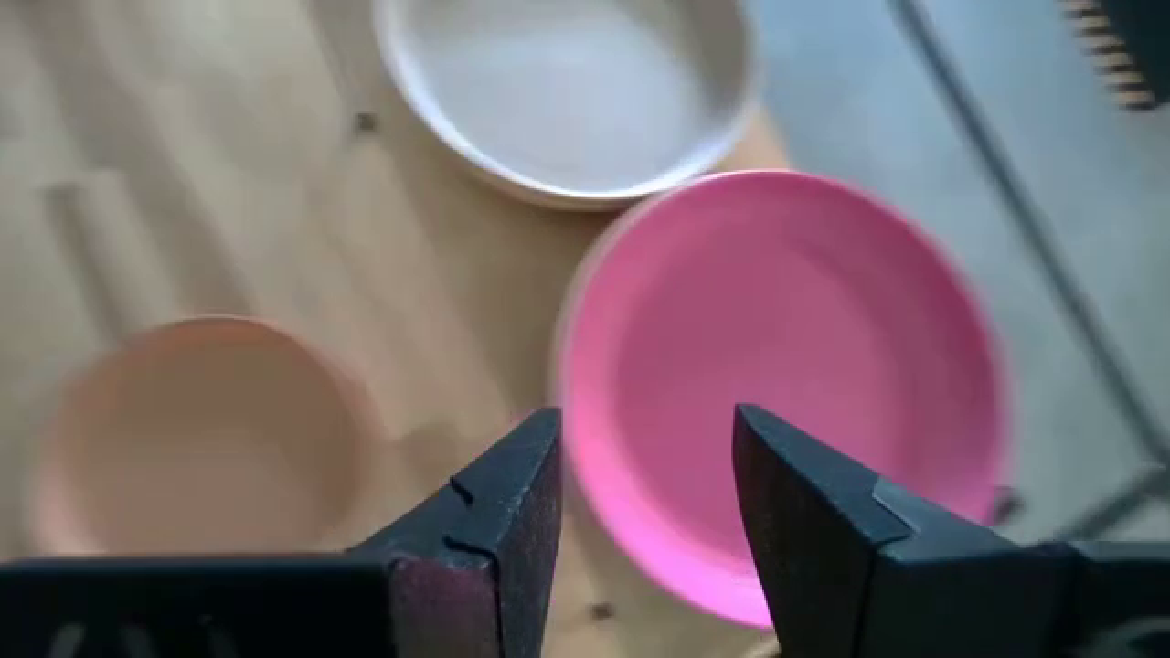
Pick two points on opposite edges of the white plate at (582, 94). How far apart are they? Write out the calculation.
Actual span ≈ 17.2 cm
Opposite edges: (410, 104), (748, 104)
Apparent span = 748 - 410 = 338 px
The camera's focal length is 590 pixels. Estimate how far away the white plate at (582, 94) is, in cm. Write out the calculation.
Depth = focal length × actual span / apparent span = 590 × 17.2 / 338 = 30.0 cm
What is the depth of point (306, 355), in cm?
39.6
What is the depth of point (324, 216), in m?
0.419
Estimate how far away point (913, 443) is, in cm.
27.0
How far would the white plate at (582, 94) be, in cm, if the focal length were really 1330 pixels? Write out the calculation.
Depth = focal length × actual span / apparent span = 1330 × 17.2 / 338 = 67.7 cm
